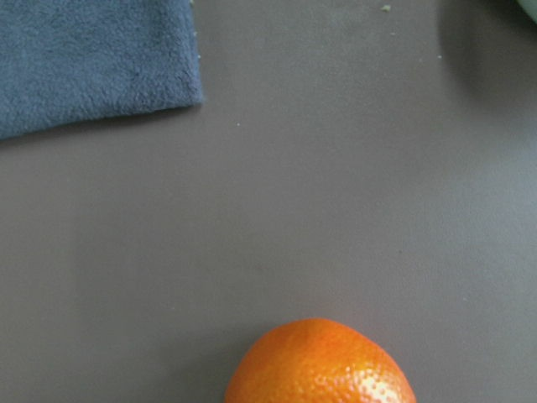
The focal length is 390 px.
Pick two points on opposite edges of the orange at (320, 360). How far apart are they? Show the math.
Physical size: about 6.0 cm
Opposite edges: (242, 360), (393, 360)
Size in the image = 393 - 242 = 151 px
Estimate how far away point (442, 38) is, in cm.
19.3
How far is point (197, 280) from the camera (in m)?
0.183
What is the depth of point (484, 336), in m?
0.179
